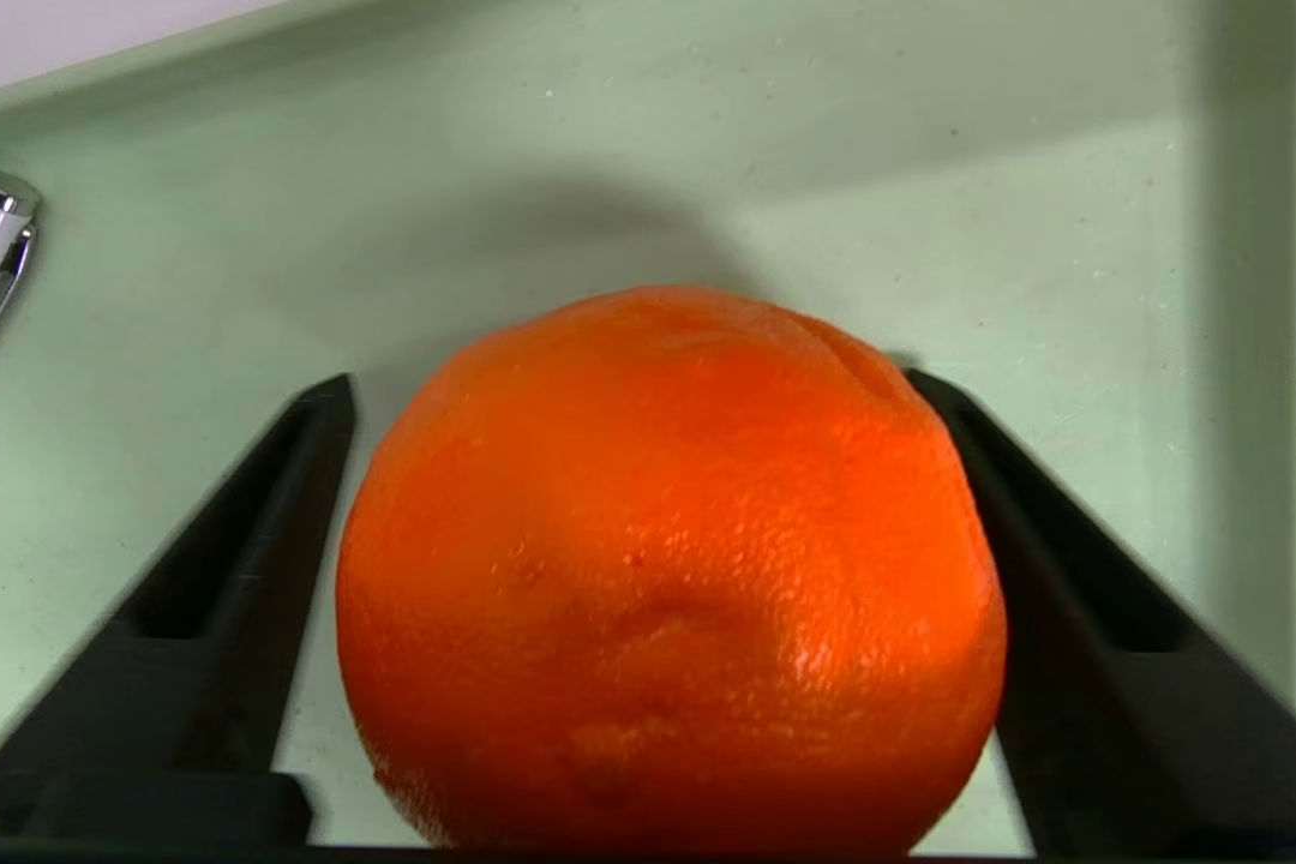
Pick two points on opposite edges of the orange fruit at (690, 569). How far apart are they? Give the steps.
True size ≈ 6.0 cm
Edge pixels: (339, 562), (995, 576)
Size in pixels = √((995 − 339)² + (576 − 562)²) = 656 px
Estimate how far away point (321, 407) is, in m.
0.107
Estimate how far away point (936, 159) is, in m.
0.115
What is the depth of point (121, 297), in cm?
13.4
